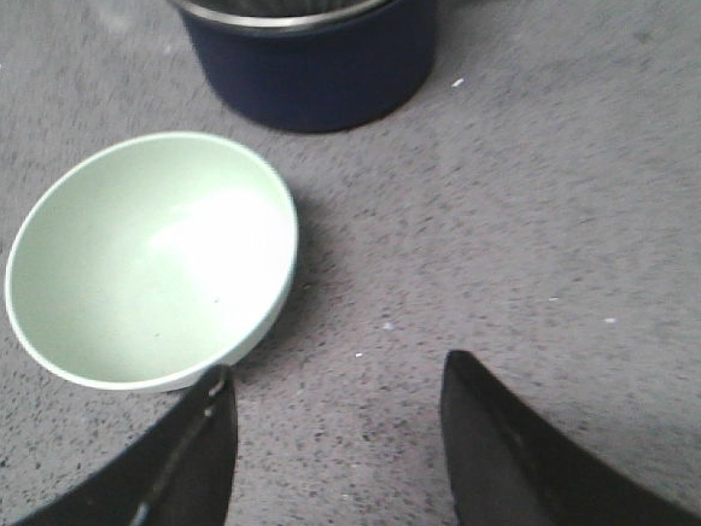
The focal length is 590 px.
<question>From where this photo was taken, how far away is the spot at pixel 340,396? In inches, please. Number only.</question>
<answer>11.4</answer>
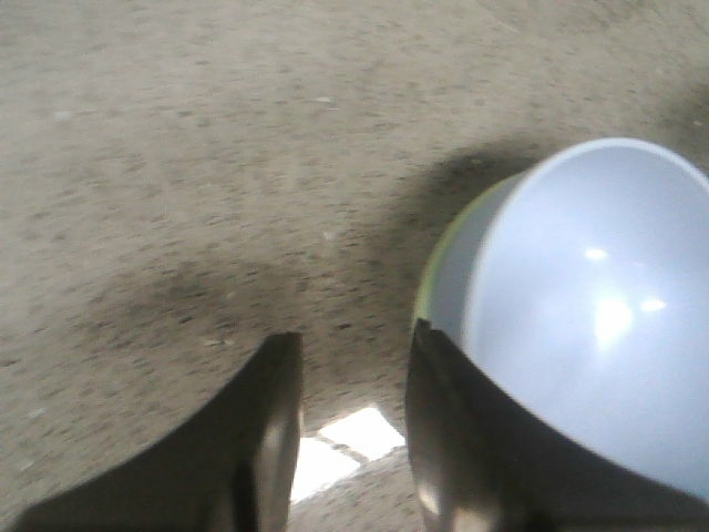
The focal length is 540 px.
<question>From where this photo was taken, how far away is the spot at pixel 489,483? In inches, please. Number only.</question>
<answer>2.8</answer>
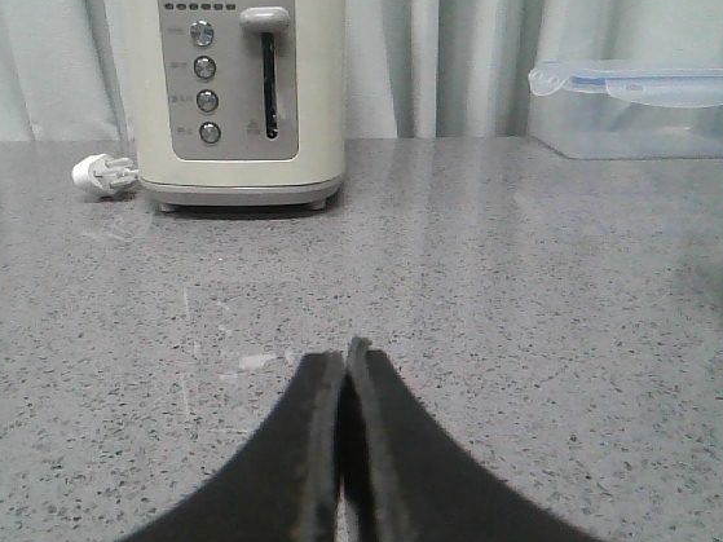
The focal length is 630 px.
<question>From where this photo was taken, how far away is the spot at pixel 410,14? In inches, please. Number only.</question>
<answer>25.6</answer>
